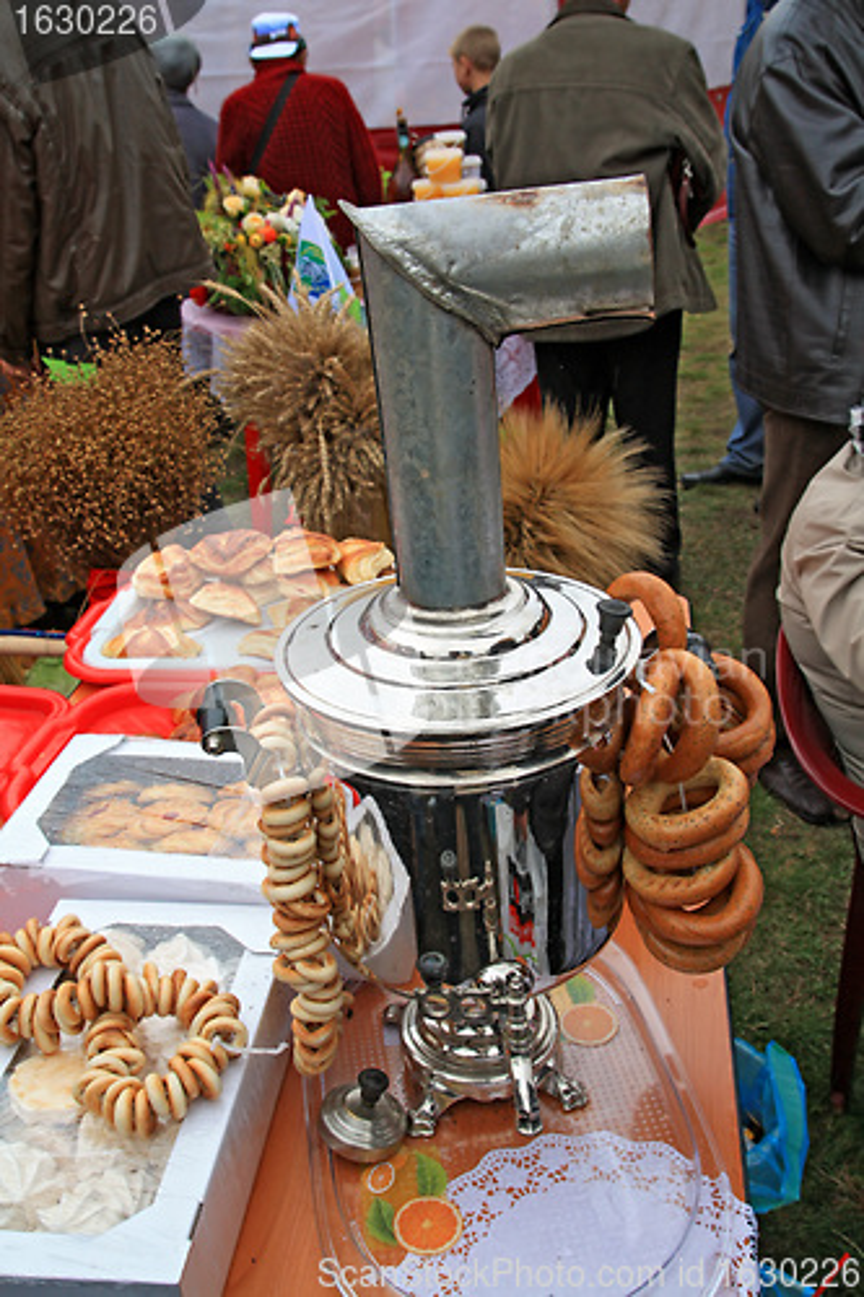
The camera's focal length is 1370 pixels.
Could you tell me how long the samovar lid seen at (452, 675) is in the real world (m)? Tell me briefly.
Answer: Looks like 0.25 metres.
gripper aperture needed for the string of bagels seen at (678, 797) (m)? Tell me briefly.
Answer: About 0.12 metres across.
The string of bagels seen at (678, 797) — how long is it (m)? Tell me briefly.
Answer: I make the string of bagels seen at (678, 797) about 0.27 metres.
More than 0.45 metres wide: is that true of the samovar chimney pipe seen at (452, 348)?
Answer: No
Distance of the samovar lid seen at (452, 675) from the lens (m)? Tell me briefly.
Answer: The camera is 0.97 metres from the samovar lid seen at (452, 675).
